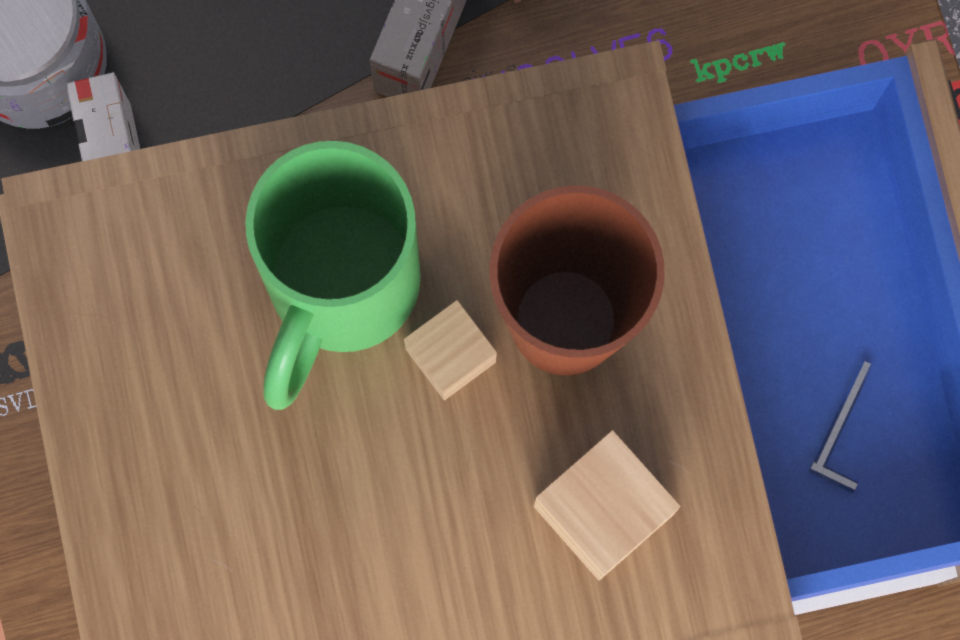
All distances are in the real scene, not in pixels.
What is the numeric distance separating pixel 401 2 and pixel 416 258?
432mm

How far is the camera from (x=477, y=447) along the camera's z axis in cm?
105.0

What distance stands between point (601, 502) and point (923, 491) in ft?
0.66

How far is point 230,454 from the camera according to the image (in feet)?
3.44

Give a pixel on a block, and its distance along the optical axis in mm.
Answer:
(450, 350), 1029 mm

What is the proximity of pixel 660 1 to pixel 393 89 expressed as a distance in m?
0.17

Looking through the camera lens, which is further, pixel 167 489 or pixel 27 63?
pixel 27 63

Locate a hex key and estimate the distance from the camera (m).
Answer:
(837,430), 1.135 m

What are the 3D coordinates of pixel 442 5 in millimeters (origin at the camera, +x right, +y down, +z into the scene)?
(-21, -177, 1399)

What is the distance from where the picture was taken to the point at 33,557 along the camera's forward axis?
141.7cm

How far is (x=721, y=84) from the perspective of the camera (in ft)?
4.81

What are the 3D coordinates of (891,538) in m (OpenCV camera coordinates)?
(0.188, 0.100, 1.132)

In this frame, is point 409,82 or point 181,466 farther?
point 409,82

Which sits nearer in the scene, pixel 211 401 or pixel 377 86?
pixel 211 401

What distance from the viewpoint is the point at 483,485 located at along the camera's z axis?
3.435ft

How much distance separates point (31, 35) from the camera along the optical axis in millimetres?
1363

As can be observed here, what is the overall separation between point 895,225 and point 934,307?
0.05 metres

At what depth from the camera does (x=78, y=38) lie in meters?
1.38

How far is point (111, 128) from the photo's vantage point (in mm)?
1384
